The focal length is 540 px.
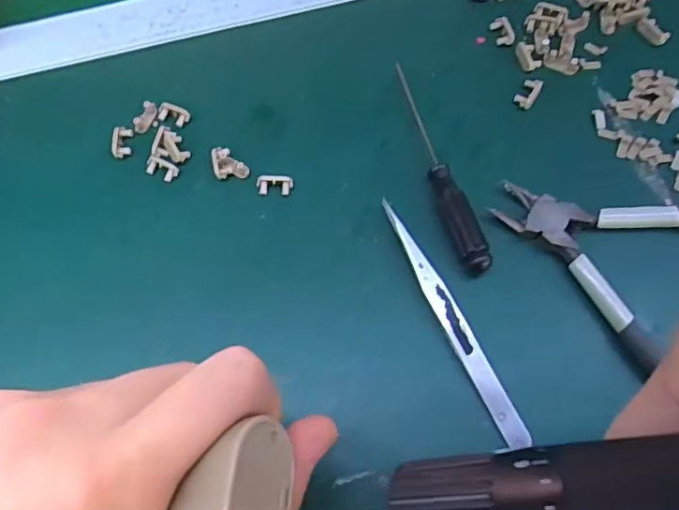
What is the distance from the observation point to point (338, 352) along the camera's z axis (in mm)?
261

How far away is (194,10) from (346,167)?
0.151 m

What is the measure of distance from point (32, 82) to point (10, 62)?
0.079 feet

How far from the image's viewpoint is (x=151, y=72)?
1.056 feet

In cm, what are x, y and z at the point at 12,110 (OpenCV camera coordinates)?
(-19.9, -8.8, 31.9)

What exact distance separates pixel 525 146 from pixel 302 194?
0.407 feet

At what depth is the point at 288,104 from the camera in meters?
0.314

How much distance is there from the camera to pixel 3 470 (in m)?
0.113

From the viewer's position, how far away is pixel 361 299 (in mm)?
267

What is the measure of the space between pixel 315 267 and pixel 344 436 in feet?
0.276

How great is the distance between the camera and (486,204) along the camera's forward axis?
0.277 meters

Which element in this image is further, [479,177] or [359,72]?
[359,72]

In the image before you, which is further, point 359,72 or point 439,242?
point 359,72

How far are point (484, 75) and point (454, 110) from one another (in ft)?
0.093

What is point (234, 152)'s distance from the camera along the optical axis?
0.987 feet

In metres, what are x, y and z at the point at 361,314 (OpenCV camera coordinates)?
(0.010, 0.029, 0.265)

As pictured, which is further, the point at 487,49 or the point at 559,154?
the point at 487,49

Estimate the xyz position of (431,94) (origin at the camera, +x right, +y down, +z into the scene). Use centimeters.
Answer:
(5.3, -9.3, 31.2)

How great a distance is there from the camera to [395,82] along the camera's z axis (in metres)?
0.314

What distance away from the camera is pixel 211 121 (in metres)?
0.309

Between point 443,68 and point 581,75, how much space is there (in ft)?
0.251
